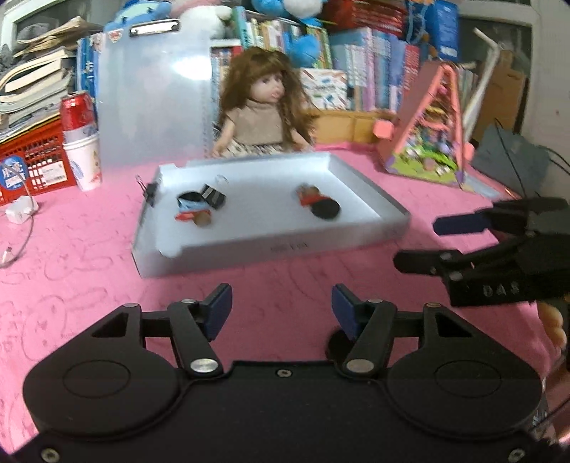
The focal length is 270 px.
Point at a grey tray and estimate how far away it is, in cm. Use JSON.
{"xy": [262, 222], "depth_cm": 32.0}
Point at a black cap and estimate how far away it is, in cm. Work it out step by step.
Position in the image: (325, 208)
Edge pixels: (310, 208), (340, 208)
Size in the image = 340 − 310 = 30 px
Real size ≈ 3.9 cm
Distance from the camera = focal length × real size / size in the image = 270 × 3.9 / 30 = 35.1 cm
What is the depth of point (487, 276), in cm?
9.7
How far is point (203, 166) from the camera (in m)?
0.41
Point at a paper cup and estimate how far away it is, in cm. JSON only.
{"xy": [82, 153], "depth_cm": 35.7}
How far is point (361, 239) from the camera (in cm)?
28.0
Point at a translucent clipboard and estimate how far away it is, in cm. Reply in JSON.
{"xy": [155, 68], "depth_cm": 38.6}
